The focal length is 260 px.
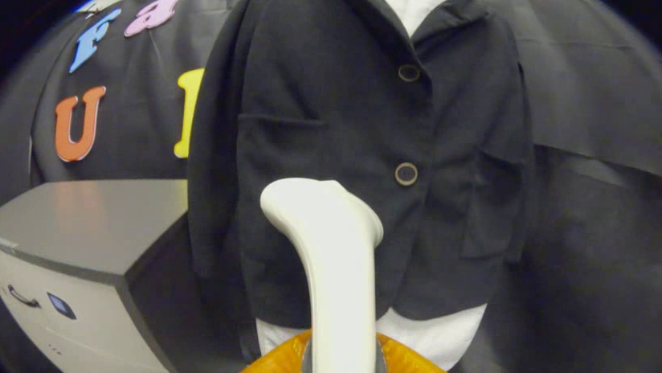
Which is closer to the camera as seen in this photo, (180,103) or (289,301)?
(289,301)

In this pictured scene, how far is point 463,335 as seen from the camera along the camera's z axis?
0.883 feet

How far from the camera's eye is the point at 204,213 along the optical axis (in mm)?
262

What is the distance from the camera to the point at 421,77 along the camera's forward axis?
23.5 centimetres

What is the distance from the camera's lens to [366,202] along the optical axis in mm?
243

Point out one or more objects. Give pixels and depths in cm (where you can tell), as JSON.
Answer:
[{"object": "dark jacket", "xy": [342, 138], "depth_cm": 23.7}, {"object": "grey cabinet", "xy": [85, 259]}, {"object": "garment steamer", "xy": [334, 275]}]

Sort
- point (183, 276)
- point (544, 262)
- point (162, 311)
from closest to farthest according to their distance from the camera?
point (162, 311) → point (183, 276) → point (544, 262)

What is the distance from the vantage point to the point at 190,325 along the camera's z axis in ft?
0.75

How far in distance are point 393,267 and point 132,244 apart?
0.890ft

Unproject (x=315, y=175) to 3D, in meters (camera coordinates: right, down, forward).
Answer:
(-0.014, -0.012, 0.235)

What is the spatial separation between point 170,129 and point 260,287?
657 millimetres

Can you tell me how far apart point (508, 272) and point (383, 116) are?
0.61 metres

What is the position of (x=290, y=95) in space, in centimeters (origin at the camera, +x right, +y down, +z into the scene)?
(-3.9, -10.0, 22.9)

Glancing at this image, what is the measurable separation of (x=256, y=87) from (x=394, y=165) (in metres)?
0.16

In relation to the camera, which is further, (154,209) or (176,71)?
(176,71)

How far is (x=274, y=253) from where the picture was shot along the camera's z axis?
9.17 inches

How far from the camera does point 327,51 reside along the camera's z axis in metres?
0.23

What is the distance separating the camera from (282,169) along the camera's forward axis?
0.763 ft
